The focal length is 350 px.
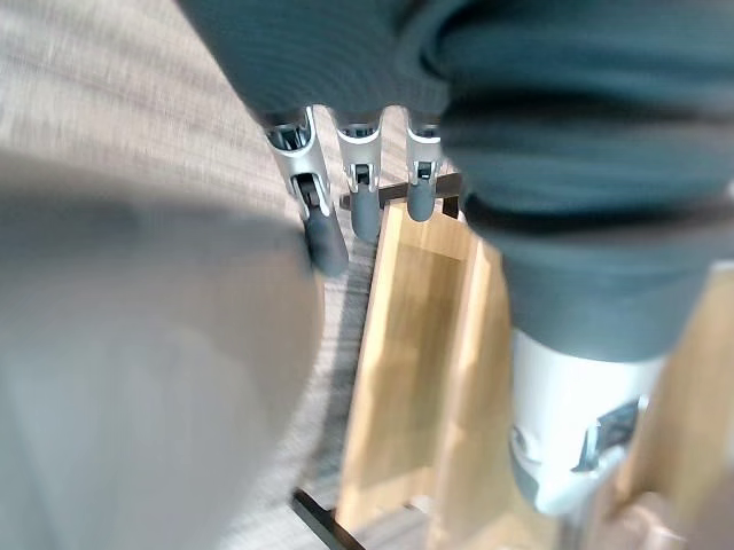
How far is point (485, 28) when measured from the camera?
0.05 meters

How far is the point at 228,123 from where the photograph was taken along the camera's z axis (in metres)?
0.47

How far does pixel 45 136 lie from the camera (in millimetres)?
346

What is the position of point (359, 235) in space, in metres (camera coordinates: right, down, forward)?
(-0.009, -0.024, 0.168)

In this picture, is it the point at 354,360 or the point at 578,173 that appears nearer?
the point at 578,173

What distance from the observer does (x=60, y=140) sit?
0.35m

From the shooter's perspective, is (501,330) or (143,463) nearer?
(143,463)

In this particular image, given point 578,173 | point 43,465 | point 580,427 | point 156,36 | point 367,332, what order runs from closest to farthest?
point 578,173 < point 580,427 < point 43,465 < point 156,36 < point 367,332

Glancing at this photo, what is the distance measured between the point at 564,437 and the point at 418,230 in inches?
20.93

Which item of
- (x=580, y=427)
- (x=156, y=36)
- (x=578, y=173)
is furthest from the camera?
(x=156, y=36)

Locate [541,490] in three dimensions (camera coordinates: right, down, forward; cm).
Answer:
(4.1, 5.1, 8.6)

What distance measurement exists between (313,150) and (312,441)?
590 millimetres

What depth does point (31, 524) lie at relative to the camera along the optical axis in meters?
0.10

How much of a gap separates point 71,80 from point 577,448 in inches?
20.48

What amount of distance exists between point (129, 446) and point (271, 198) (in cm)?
45.0

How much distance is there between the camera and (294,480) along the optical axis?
594 millimetres

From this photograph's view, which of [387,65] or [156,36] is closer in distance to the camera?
[387,65]

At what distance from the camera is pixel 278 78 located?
0.07 meters

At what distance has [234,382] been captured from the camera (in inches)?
5.46

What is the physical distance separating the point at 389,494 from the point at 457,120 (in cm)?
67.0

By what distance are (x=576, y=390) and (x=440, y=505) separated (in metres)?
0.45

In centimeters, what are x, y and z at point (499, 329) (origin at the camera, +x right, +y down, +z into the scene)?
(15.5, 5.7, 43.8)

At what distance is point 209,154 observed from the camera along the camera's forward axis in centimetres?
45.4
